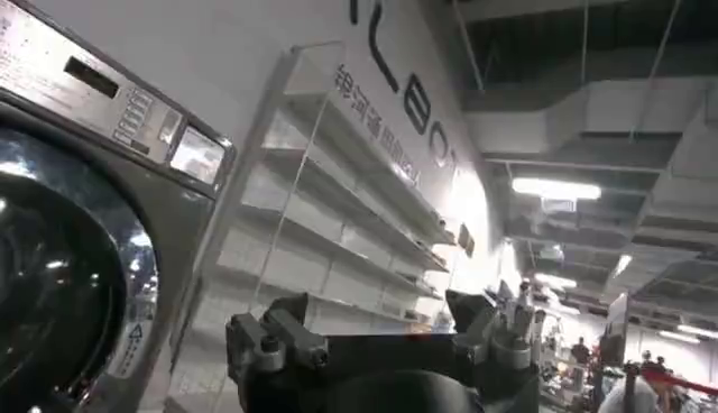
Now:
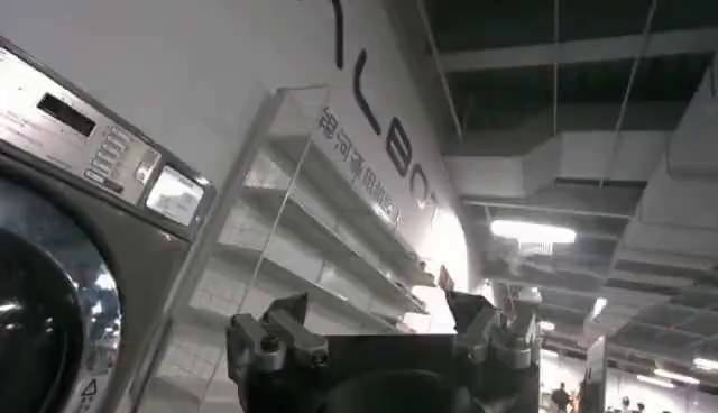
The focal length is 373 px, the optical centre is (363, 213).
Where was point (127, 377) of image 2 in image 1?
[166, 328]
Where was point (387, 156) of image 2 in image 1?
[405, 114]
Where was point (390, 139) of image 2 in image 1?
[408, 96]
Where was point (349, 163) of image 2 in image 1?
[366, 122]
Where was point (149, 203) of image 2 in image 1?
[174, 163]
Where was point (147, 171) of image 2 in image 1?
[170, 132]
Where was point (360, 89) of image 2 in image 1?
[376, 45]
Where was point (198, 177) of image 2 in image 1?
[218, 138]
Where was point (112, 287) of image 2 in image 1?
[148, 245]
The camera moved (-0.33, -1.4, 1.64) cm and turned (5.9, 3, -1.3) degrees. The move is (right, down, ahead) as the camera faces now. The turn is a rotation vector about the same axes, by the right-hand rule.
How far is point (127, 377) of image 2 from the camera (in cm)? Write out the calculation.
Same point in image 1: (166, 328)
Lens distortion: small
Without the rotation = (166, 328) rotated by (-5.9, -3, 1.3) degrees = (129, 371)
Disparity in y = 371 − 377 = -6 px, too small to triangulate
Depth ≈ 70.6 cm
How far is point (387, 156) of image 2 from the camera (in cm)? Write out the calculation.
Same point in image 1: (405, 114)
Lens distortion: small
Without the rotation = (405, 114) rotated by (-5.9, -3, 1.3) degrees = (386, 155)
Disparity in x = 386 − 387 = -1 px, too small to triangulate
Depth ≈ 379.5 cm
